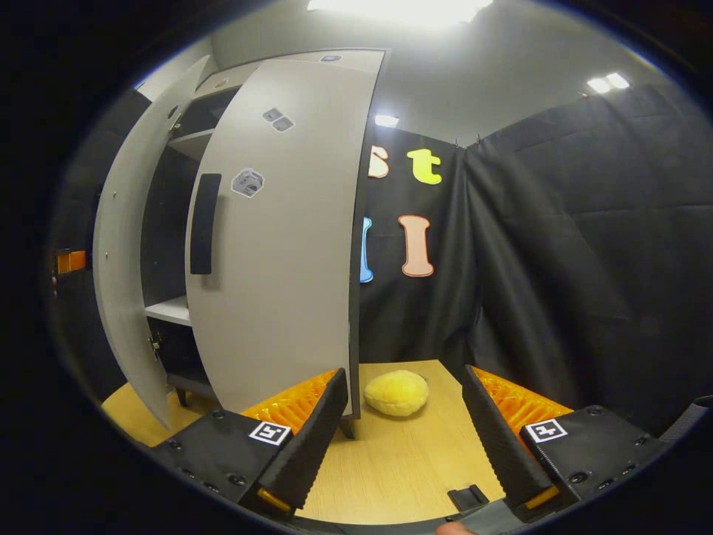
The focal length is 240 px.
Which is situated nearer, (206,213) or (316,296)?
(206,213)

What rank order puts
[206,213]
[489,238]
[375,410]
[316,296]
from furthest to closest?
1. [489,238]
2. [375,410]
3. [316,296]
4. [206,213]

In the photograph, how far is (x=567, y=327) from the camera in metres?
0.508

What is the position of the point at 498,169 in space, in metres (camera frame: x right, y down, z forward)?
(0.607, -0.513, 0.837)

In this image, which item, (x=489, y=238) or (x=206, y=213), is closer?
(x=206, y=213)

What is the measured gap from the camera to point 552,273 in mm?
586

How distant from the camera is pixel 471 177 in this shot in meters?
1.036

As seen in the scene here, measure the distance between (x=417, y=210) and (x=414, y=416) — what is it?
0.948 m

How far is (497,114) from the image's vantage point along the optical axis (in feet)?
3.372

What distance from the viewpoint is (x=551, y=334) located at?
1.870 feet

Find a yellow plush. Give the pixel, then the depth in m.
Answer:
[396, 392], 0.621 m

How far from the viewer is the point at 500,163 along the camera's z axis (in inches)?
32.30

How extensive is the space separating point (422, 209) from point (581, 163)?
2.403 feet

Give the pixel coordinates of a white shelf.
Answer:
(168, 310)

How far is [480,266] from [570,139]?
0.760 metres

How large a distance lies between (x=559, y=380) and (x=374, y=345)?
79.0 cm

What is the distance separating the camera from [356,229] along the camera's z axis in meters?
0.376

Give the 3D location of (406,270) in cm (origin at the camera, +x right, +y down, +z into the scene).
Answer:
(21.8, 1.3, 102.1)

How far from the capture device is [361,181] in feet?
1.188
